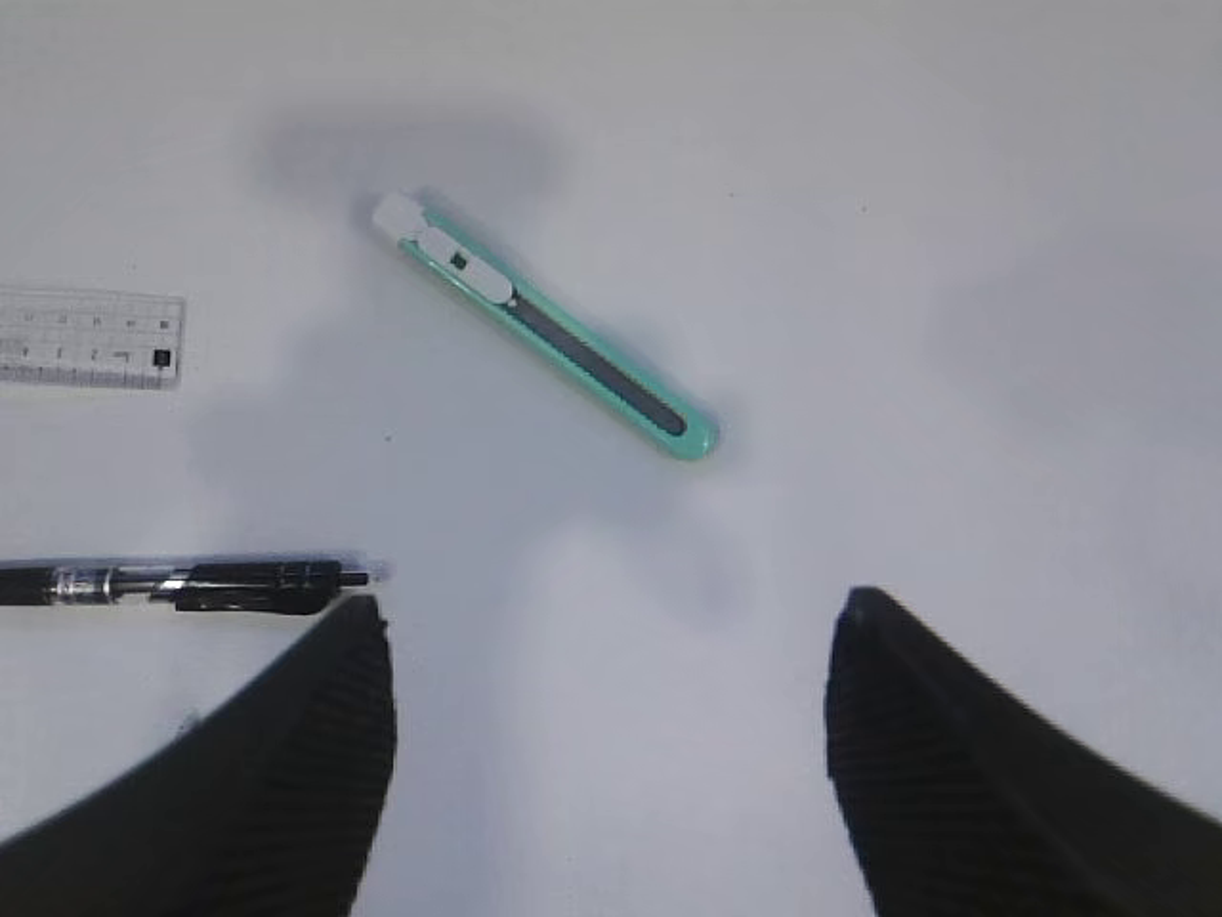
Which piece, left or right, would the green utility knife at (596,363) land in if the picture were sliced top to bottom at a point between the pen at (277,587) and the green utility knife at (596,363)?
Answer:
right
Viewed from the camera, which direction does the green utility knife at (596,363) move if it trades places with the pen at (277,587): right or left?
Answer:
left
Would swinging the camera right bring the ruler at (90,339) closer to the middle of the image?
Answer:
no
